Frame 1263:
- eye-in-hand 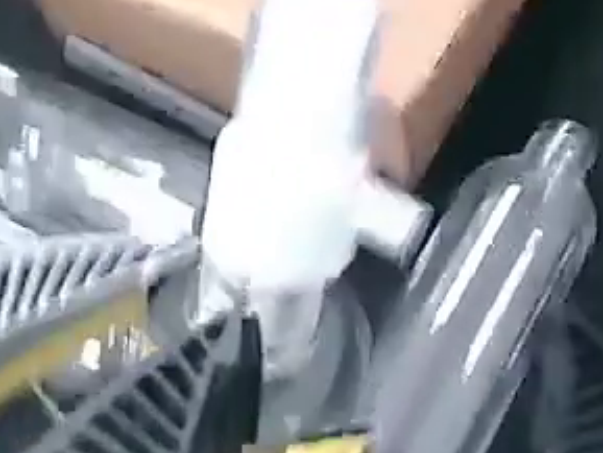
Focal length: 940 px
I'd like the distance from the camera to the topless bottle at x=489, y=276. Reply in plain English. I'd say 241 mm.
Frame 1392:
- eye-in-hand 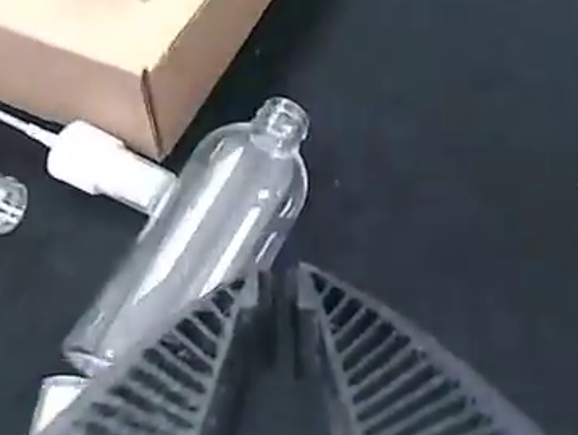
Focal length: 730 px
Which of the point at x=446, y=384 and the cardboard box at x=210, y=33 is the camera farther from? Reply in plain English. The cardboard box at x=210, y=33 is further.
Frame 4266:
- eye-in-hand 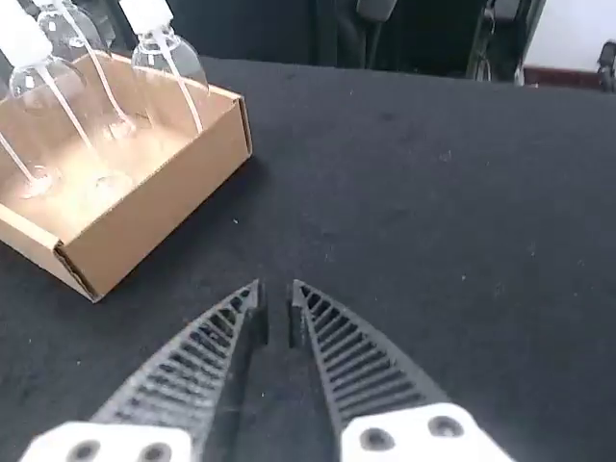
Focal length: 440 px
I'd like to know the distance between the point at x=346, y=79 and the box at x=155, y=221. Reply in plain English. Straight line: 200 mm.
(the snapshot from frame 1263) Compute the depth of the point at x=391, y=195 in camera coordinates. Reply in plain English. Roughly 269 mm.
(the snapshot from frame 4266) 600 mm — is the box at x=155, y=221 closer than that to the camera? Yes
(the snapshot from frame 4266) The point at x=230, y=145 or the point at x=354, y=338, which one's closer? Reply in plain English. I'd say the point at x=354, y=338.
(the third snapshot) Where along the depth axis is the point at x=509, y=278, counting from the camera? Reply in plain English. I'd say 237 mm.
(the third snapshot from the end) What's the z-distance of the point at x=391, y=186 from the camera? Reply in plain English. Close to 274 mm.
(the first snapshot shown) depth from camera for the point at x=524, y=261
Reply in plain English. 242 mm, roughly.
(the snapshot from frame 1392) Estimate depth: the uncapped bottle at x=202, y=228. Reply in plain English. The depth is 219 mm.
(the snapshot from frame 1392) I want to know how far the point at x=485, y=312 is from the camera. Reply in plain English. The depth is 240 mm.
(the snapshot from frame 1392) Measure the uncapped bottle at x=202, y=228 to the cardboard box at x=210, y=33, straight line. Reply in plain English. I'd say 71 mm.
